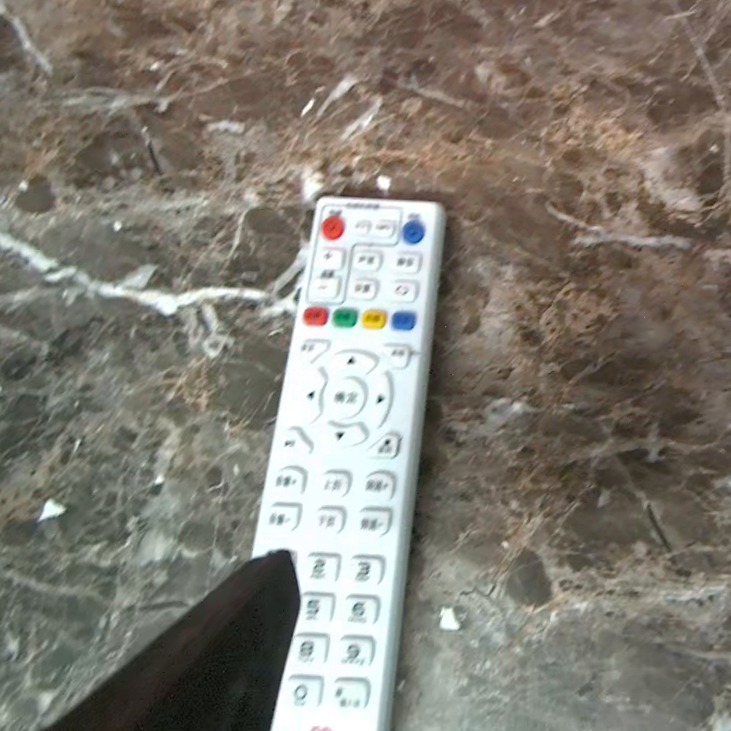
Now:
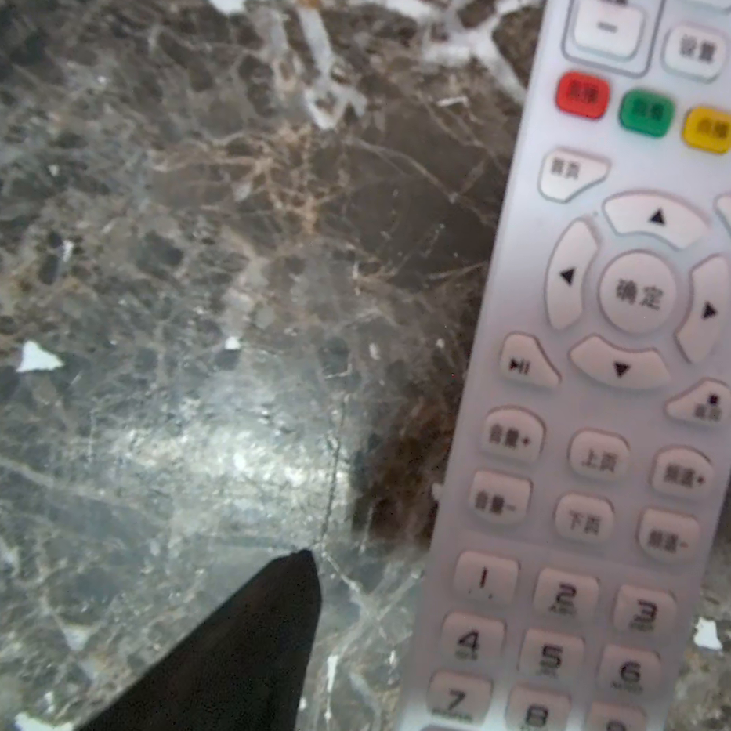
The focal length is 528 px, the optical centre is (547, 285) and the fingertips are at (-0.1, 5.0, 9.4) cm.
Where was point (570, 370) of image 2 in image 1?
[316, 441]
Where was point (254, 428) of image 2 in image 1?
[168, 528]
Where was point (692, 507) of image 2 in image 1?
[384, 501]
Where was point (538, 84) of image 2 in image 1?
[298, 315]
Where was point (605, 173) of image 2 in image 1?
[327, 346]
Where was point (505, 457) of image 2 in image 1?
[284, 493]
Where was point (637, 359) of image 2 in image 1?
[348, 429]
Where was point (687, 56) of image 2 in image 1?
[358, 292]
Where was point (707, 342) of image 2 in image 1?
[382, 414]
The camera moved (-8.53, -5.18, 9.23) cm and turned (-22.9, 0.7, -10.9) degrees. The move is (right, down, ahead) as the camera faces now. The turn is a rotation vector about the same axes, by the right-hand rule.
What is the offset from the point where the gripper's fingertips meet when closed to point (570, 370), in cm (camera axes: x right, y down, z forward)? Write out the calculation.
In image 1: (316, 441)
Lens distortion: small
With the camera's turn undone = (316, 441) rotated by (22.9, -0.7, 10.9) degrees = (308, 181)
Shift in x = 308 - 570 = -262 px
Pixels from centre = 308 - 547 = -239 px
Depth = (focal length * move right - pixels from centre * move ahead) / shift = (528 * (-8.53) - (-239) * 9.23) / (-262) = (-4503.84 - (-2205.97)) / (-262) = -2297.87 / (-262) = 8.8 cm
Right of the camera = (x - centre x) * depth / focal length = (570 - 547) * 8.8 / 528 = 0.4 cm
Down from the camera = (y - centre y) * depth / focal length = (370 - 285) * 8.8 / 528 = 1.4 cm
From the fingertips = (right, down, depth) - fingertips = (0.4, 1.4, 8.8) - (-0.1, 5.0, 9.4) = (0.5, -3.6, -0.6) cm
Would the fingertips close on that exact spot? no
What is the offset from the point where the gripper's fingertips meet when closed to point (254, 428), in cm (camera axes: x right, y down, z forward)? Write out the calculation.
In image 1: (168, 528)
Lens distortion: small, but non-square pixels can throw off triangulation
Depth ≈ 10.8 cm
Right of the camera ≈ -6.0 cm
Down from the camera ≈ 2.7 cm
From the fingertips = (right, down, depth) - fingertips = (-6.0, 2.7, 10.8) - (-0.1, 5.0, 9.4) = (-5.9, -2.3, 1.4) cm
Would the fingertips close on that exact spot? no
